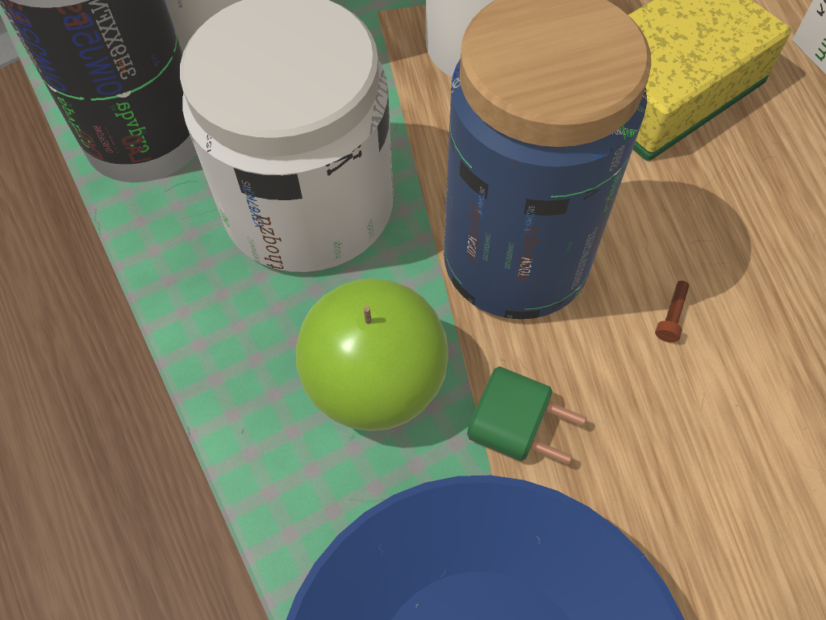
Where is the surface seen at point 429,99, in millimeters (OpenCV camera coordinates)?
(9, -118, 452)

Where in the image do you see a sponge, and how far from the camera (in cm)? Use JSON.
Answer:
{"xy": [702, 63], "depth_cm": 41.0}

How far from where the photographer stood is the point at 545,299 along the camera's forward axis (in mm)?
364

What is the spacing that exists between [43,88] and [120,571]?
638 mm

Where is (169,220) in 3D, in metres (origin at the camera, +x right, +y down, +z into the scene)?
(-0.125, -0.046, 0.414)

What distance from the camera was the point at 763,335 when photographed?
0.38m

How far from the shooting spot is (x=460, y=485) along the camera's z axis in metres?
0.32

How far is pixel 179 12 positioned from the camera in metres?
0.40

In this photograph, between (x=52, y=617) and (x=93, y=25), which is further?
(x=52, y=617)

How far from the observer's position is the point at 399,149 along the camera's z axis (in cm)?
43.5

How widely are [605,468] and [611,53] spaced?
173 millimetres

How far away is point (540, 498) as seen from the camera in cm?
32.0

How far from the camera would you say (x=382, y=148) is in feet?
1.17

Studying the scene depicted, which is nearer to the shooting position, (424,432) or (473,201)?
(473,201)

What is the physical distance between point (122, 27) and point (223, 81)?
6.2cm

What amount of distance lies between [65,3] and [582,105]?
0.697 ft

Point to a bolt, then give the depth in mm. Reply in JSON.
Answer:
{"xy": [673, 314], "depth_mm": 376}

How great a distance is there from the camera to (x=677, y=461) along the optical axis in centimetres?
35.0

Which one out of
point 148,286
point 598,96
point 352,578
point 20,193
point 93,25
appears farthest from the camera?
point 20,193
